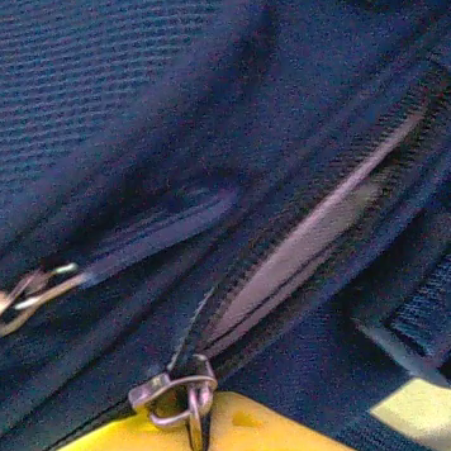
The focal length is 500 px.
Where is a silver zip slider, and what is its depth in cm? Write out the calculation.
Pixel: (150, 398)
Edge pixels: (161, 428), (207, 360)
Apparent size = √((207 - 161)² + (428 - 360)²) = 82 px
Real size ≈ 1.4 cm
Distance = focal length × real size / apparent size = 500 × 1.4 / 82 = 8.5 cm
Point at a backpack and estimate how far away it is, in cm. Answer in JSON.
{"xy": [357, 113], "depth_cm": 8.9}
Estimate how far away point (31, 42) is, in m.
0.093
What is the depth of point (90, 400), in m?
0.091
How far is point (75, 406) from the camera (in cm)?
9.1
